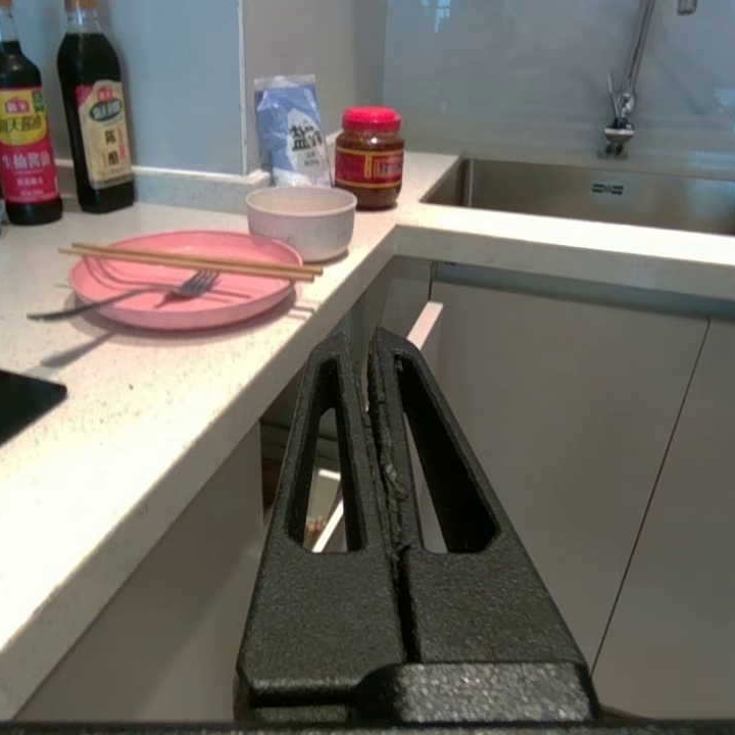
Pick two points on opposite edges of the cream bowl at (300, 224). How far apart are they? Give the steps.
Real span: about 10.8 cm
Opposite edges: (248, 224), (353, 224)
Span in the image = 353 - 248 = 105 px
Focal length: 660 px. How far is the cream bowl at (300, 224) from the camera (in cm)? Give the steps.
Depth = focal length * real span / span in the image = 660 * 10.8 / 105 = 67.9 cm
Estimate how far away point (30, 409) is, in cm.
42.8
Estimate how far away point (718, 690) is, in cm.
99.7
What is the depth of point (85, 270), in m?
0.599
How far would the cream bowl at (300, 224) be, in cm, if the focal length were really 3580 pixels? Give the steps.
Depth = focal length * real span / span in the image = 3580 * 10.8 / 105 = 368.2 cm
